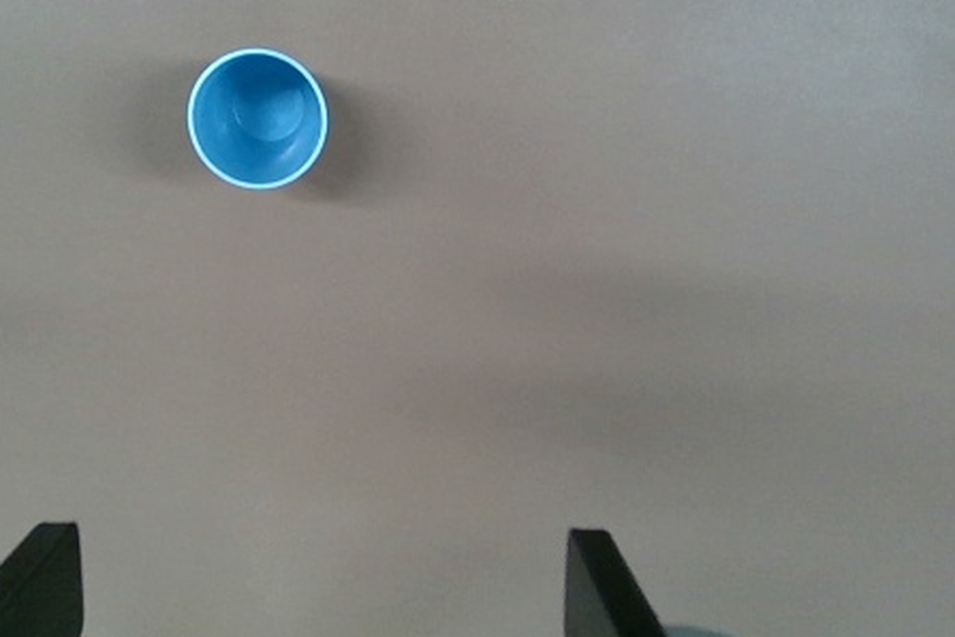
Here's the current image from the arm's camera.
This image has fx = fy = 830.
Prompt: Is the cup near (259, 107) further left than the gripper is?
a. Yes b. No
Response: a. Yes

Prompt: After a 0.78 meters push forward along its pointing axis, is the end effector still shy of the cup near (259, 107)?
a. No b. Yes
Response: a. No

